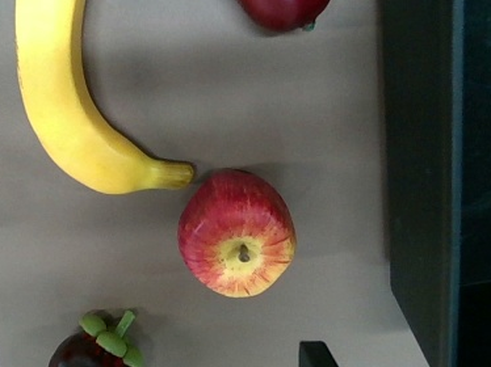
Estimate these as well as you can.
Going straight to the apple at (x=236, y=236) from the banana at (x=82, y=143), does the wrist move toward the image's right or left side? right
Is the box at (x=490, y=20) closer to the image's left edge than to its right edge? no
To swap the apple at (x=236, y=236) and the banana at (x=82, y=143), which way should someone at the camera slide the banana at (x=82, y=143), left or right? right
